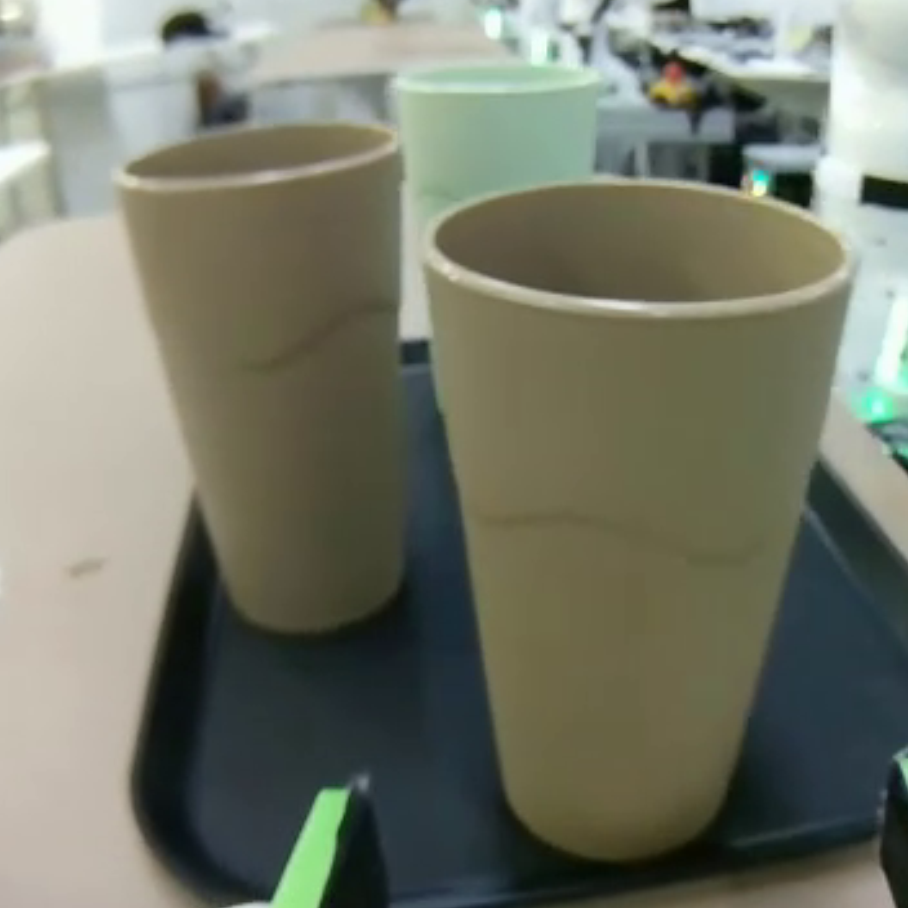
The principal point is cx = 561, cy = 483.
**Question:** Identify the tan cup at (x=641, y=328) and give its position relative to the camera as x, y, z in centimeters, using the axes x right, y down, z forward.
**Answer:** (1.3, -2.5, 15.0)

